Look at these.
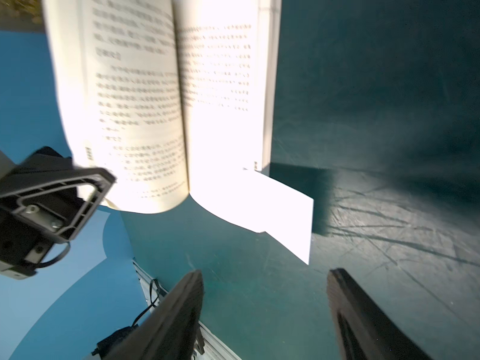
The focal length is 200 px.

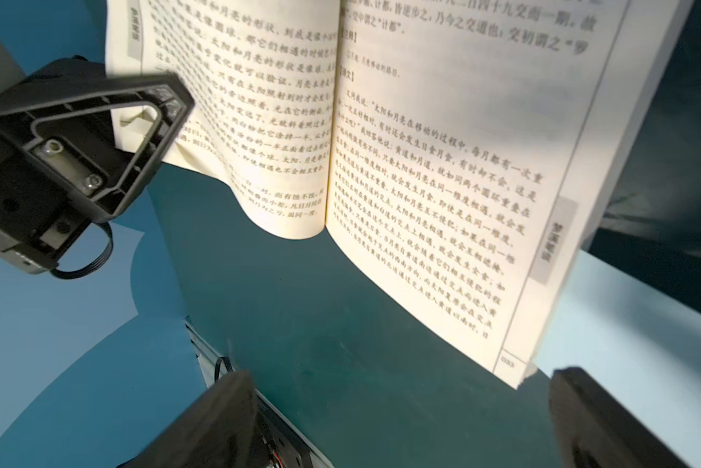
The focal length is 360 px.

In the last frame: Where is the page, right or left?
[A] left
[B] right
B
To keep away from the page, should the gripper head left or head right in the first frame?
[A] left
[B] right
B
